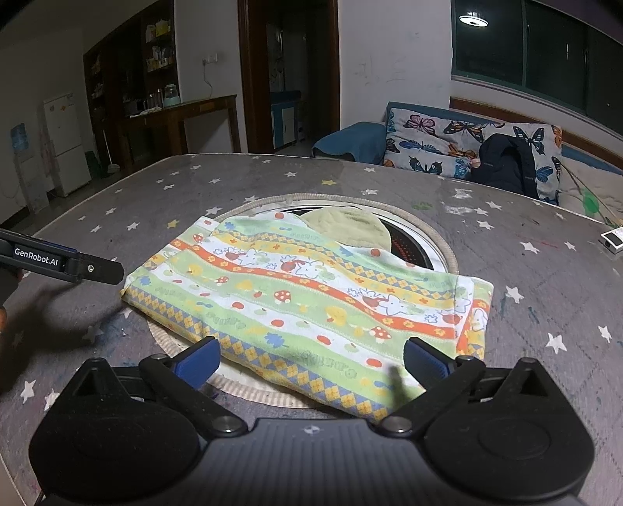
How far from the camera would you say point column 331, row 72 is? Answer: 68 inches.
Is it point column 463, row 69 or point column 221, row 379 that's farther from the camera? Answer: Point column 463, row 69.
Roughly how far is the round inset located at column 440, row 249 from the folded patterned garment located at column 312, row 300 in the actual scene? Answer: 7 inches.
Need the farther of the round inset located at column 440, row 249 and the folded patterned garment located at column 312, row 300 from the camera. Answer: The round inset.
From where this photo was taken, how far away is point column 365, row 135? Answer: 54 inches.
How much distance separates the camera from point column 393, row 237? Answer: 13 inches.
